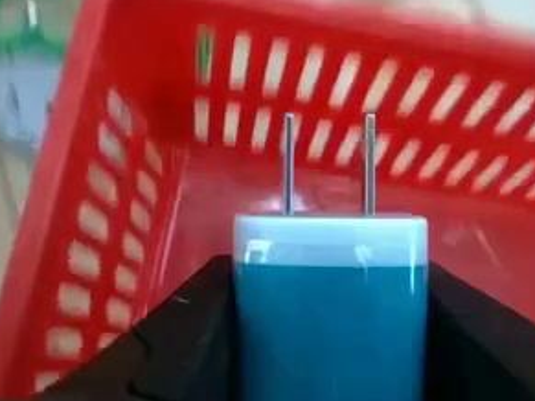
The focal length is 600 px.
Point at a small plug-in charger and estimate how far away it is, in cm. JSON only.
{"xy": [331, 269], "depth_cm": 8.1}
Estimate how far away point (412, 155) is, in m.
0.139
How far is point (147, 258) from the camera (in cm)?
13.8
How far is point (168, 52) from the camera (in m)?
0.115
